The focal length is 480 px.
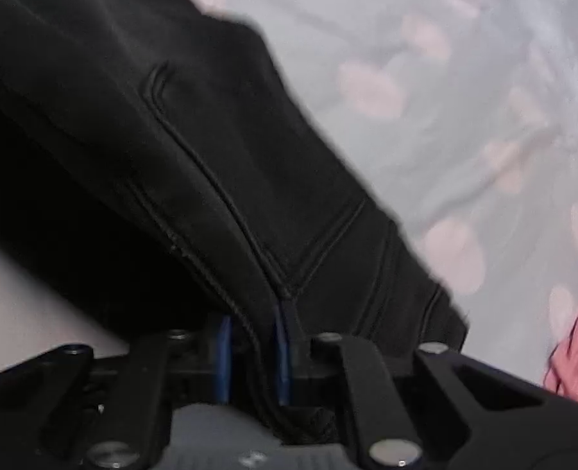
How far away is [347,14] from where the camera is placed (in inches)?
18.37

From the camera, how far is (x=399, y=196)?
1.363ft

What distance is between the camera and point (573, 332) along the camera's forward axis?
0.486 m

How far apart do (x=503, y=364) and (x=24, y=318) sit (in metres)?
0.407

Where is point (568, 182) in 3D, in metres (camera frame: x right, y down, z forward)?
(0.388, -0.066, 0.583)

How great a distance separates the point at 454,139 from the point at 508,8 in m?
0.400

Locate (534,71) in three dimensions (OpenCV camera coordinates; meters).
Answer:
(0.384, -0.244, 0.644)

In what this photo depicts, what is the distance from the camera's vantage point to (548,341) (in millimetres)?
463

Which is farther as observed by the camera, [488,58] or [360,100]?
[488,58]

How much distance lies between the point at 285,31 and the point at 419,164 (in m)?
0.176

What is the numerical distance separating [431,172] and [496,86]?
0.225m

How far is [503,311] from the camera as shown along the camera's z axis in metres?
0.440

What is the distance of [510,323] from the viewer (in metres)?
0.440

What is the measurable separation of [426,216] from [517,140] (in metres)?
0.224

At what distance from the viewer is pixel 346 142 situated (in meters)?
0.405

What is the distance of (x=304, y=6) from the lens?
44.0 centimetres

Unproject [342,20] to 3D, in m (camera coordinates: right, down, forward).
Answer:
(0.057, -0.219, 0.458)

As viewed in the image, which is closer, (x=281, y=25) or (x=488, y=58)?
(x=281, y=25)

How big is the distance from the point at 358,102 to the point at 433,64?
15.0cm

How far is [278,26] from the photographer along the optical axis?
16.31 inches
